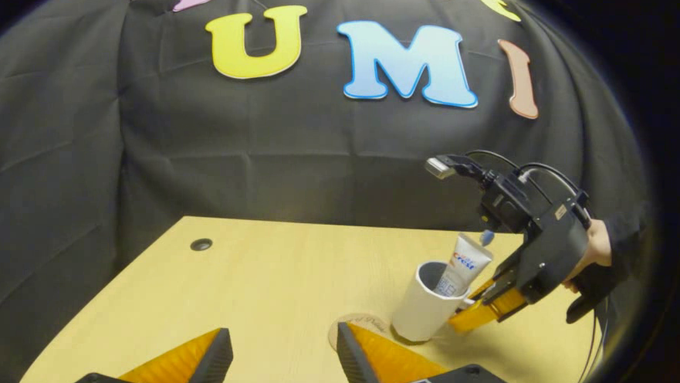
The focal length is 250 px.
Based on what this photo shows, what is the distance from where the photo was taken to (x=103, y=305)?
0.262 m

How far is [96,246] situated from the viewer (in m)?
0.554

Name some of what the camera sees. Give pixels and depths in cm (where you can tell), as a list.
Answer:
- white cup (424,304): 29.4 cm
- toothpaste (463,263): 27.9 cm
- toothbrush (487,237)
- round coaster (365,322)

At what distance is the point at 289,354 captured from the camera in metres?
0.281

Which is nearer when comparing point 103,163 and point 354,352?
point 354,352

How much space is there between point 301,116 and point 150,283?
62.1cm

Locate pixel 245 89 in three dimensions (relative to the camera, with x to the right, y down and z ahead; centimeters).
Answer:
(-25.8, -35.8, 64.3)

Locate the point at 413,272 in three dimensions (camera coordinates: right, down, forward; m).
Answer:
(0.170, 0.192, 0.505)

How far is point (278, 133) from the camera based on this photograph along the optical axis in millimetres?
685

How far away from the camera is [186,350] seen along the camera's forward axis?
0.081 metres

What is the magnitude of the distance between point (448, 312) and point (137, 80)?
3.727 feet

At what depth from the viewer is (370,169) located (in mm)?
723

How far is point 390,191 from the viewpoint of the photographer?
0.742 m

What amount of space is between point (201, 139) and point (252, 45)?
0.382 metres

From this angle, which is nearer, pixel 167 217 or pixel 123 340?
pixel 123 340

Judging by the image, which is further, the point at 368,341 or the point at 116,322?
the point at 116,322

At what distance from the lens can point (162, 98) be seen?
0.623m

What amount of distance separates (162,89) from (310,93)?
1.654 ft
